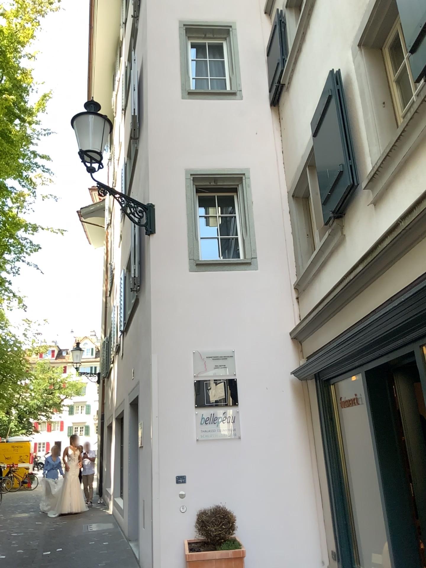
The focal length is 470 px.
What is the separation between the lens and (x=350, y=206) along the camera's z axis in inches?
158

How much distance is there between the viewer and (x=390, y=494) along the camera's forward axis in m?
3.78

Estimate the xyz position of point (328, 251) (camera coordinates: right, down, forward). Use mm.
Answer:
(1101, -305, 4555)

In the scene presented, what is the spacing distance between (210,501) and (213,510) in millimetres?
324

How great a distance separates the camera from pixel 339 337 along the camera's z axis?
381 cm

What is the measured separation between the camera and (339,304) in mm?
4184

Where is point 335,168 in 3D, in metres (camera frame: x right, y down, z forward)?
(1.07, -1.00, 4.16)

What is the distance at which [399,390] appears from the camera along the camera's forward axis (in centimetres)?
395

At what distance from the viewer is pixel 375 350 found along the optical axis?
3.57 metres

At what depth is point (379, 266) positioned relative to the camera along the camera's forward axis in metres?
3.44

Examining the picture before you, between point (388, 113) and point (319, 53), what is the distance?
63.0 inches

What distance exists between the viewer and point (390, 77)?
348 centimetres

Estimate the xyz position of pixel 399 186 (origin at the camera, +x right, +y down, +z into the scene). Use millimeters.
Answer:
(1193, -618, 3045)

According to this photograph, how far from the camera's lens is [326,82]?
420 cm
